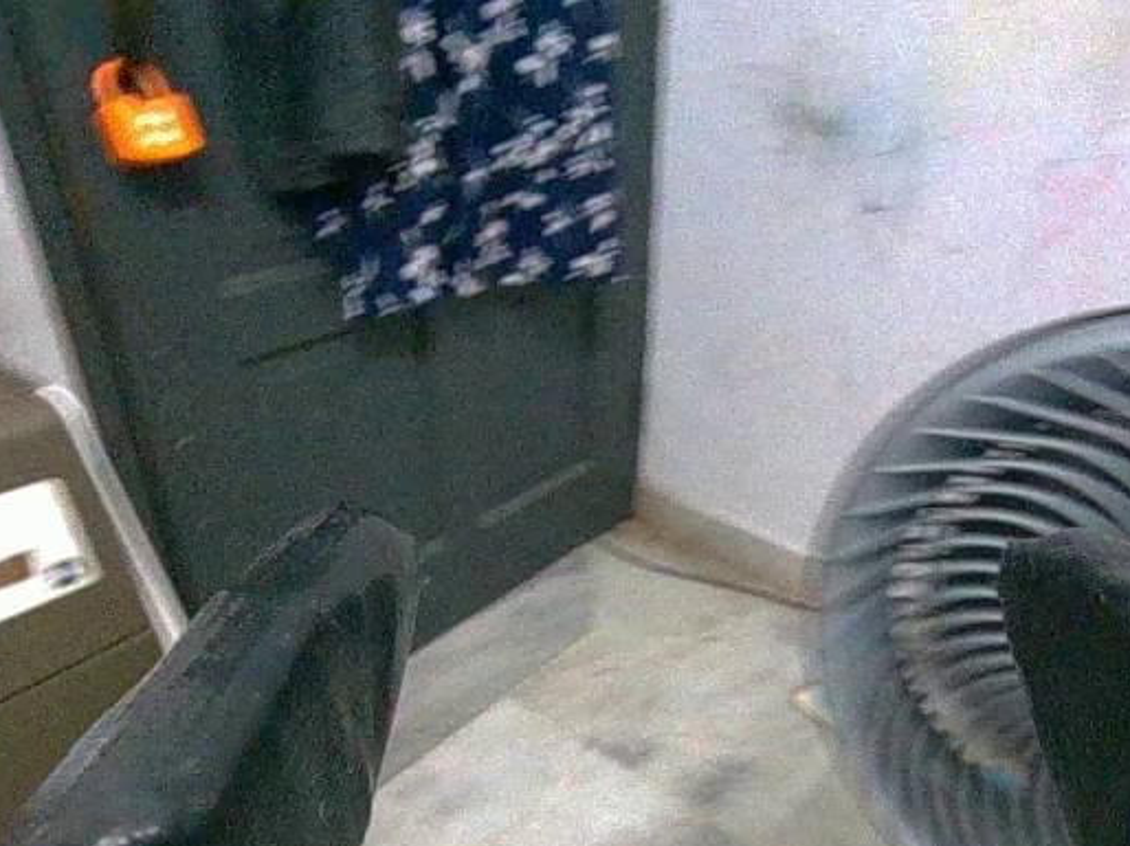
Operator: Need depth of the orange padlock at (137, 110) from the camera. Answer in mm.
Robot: about 732 millimetres
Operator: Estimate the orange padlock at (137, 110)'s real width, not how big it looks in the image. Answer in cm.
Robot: about 7.7 centimetres
